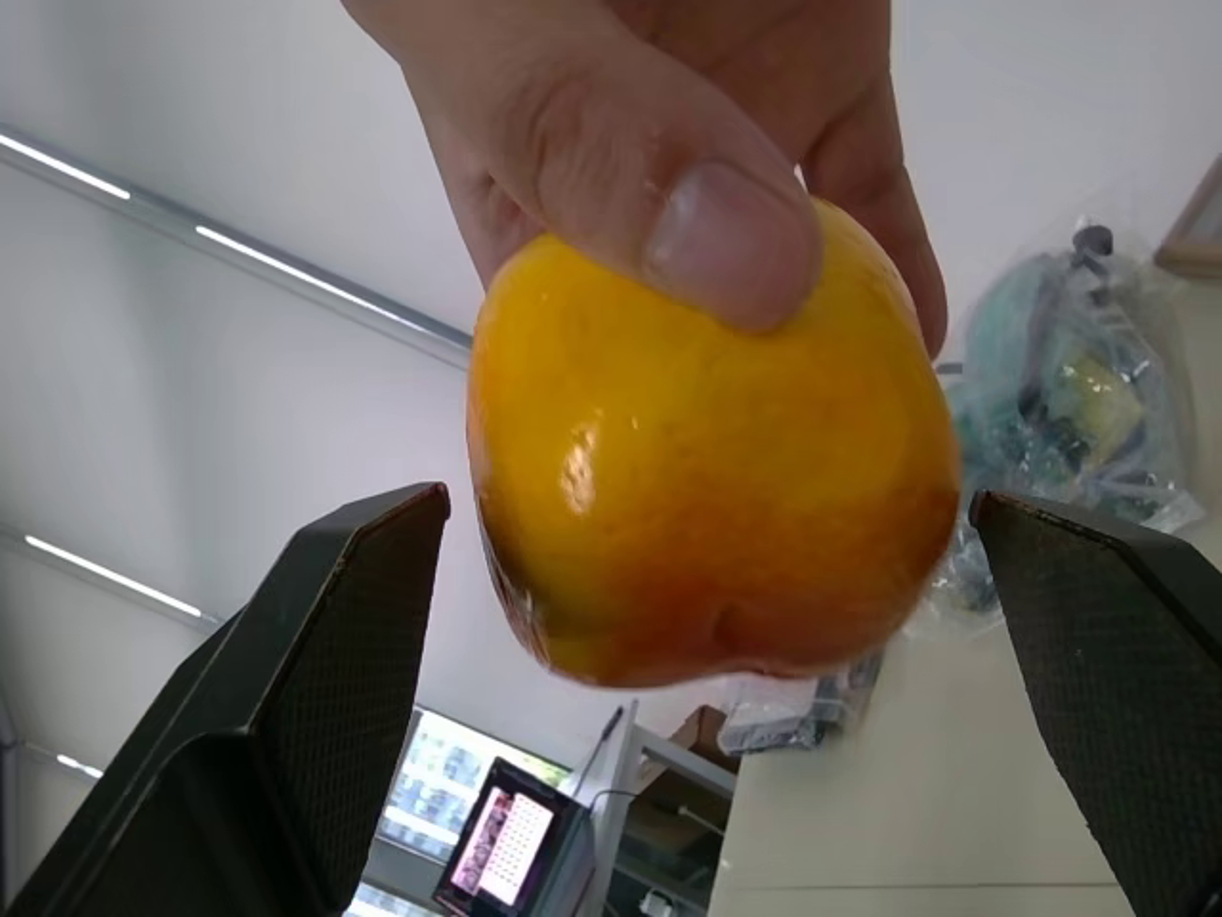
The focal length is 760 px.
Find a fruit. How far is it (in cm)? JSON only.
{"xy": [713, 430], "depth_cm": 7.6}
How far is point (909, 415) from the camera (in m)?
0.084
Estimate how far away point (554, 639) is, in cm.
9.0
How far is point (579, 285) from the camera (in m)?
0.086
